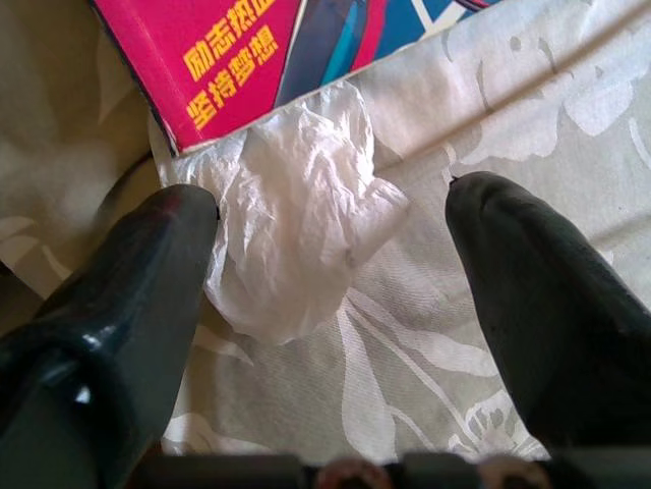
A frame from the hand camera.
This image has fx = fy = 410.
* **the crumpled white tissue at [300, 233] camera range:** 9.7 cm
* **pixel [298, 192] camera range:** 9.8 cm
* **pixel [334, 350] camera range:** 12.4 cm
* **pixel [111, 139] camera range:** 10.0 cm
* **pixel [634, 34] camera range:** 12.8 cm
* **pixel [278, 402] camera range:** 12.3 cm
